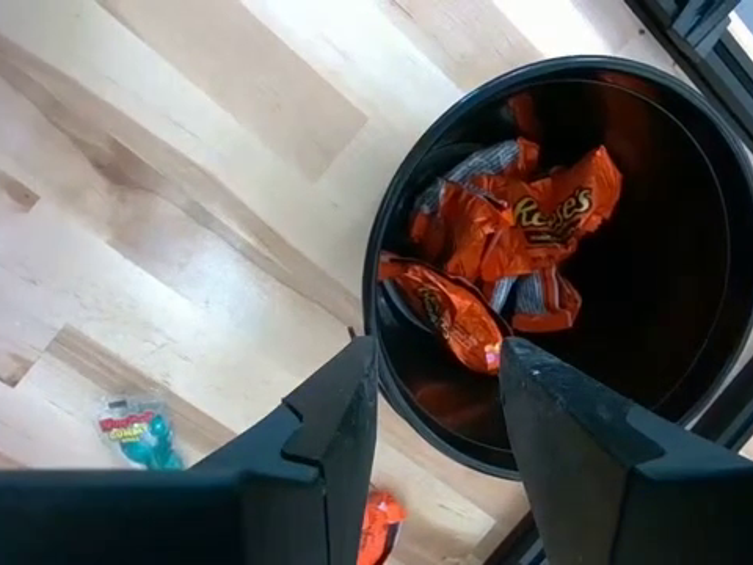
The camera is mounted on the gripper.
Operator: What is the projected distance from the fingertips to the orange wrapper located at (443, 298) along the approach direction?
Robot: 0.124 meters
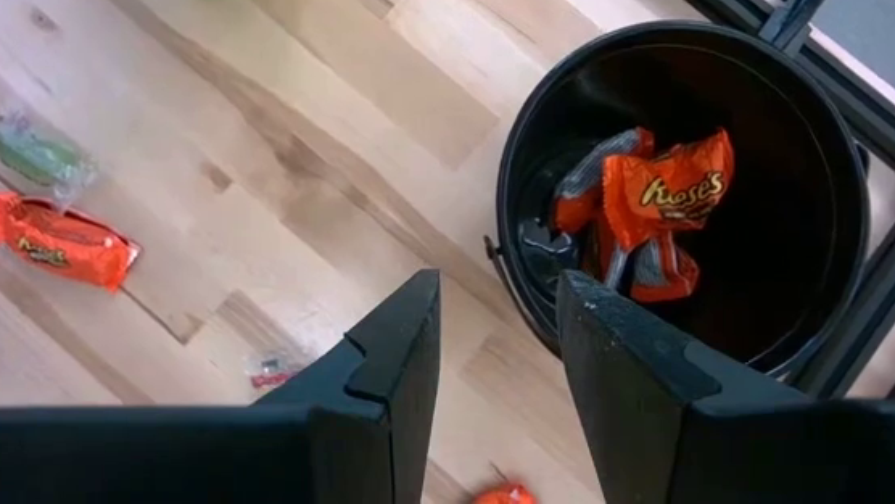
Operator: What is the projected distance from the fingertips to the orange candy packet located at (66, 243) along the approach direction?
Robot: 0.160 meters
